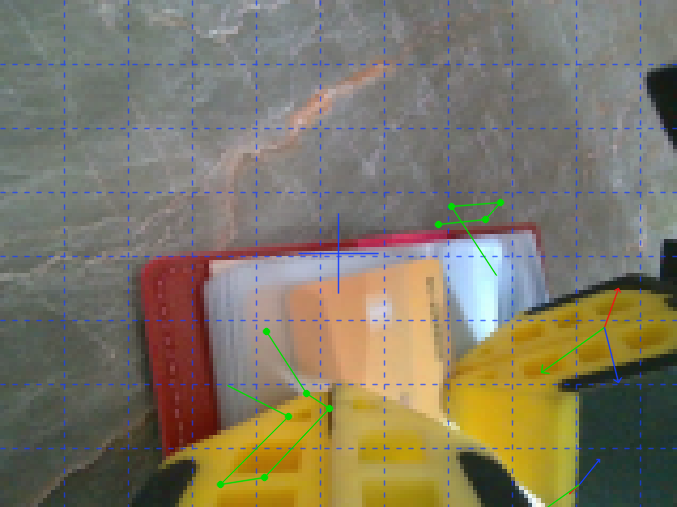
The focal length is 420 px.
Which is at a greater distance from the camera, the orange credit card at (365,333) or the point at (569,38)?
The point at (569,38)

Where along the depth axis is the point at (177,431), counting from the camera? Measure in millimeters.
86 millimeters

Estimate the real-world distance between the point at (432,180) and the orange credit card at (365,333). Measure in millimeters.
70 millimeters

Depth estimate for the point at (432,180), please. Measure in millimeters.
150 millimeters

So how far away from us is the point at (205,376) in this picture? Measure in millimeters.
91 millimeters

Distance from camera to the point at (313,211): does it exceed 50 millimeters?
Yes

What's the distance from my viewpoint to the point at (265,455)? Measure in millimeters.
72 millimeters

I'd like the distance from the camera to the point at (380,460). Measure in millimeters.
70 millimeters

